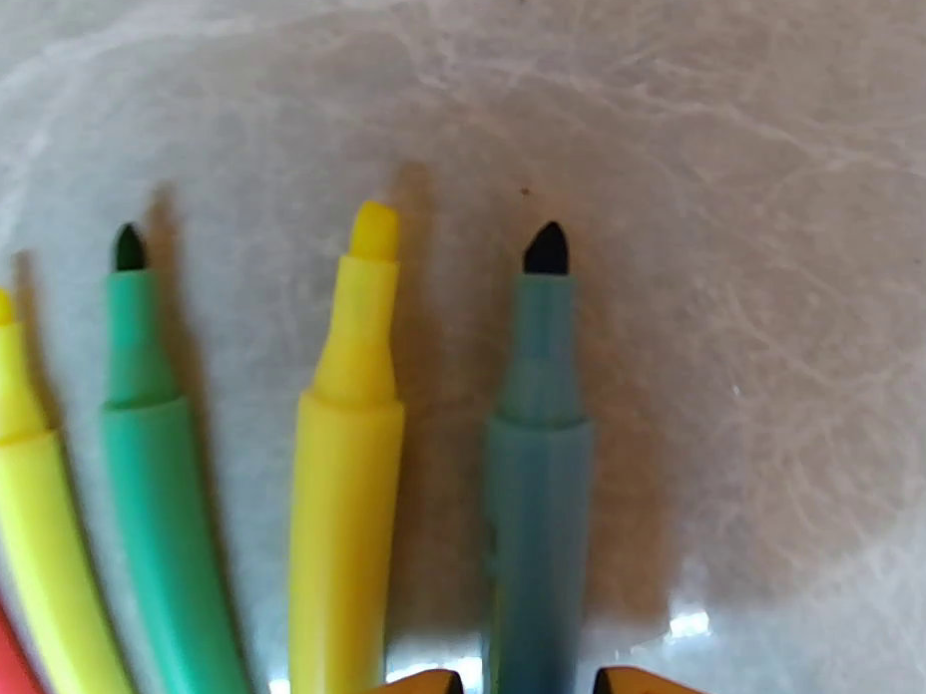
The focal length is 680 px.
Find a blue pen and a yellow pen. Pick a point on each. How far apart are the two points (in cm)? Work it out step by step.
Blue pen: pixel (539, 452), depth ~ 8.7 cm
Yellow pen: pixel (29, 484), depth ~ 8.6 cm
Difference in the image plane ~ 8.3 cm
Depth difference = 8.7 - 8.6 = 0.1 cm
Total distance = sqrt(difference in the image plane**2 + depth difference**2) = sqrt(8.3**2 + 0.1**2) = 8.3 cm
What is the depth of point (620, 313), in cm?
9.6
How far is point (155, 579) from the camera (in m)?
0.09
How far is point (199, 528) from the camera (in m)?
0.09
